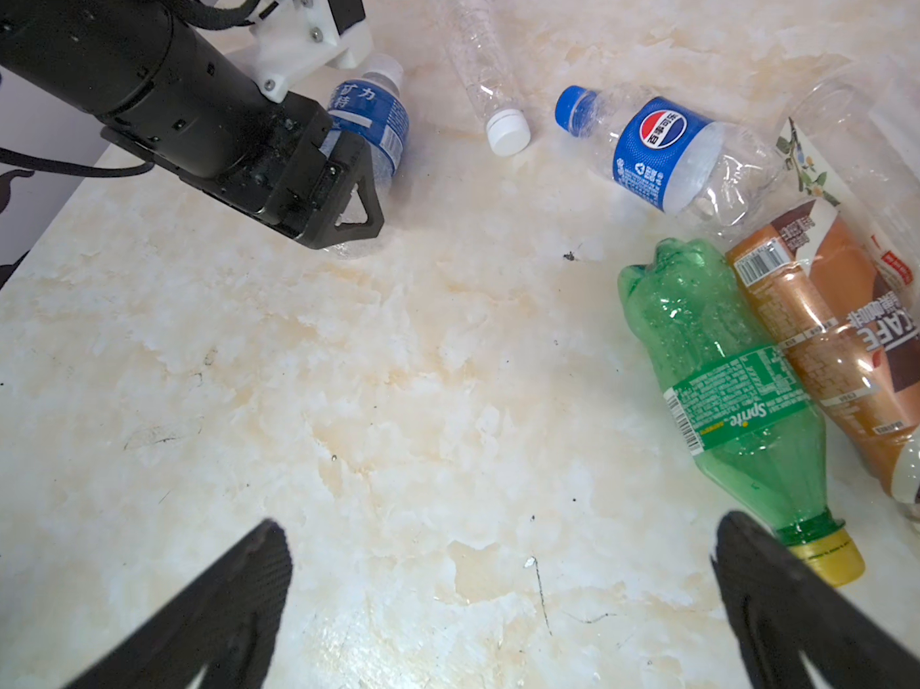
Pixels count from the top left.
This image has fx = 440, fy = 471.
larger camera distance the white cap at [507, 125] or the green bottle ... The white cap.
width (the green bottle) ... 2 in.
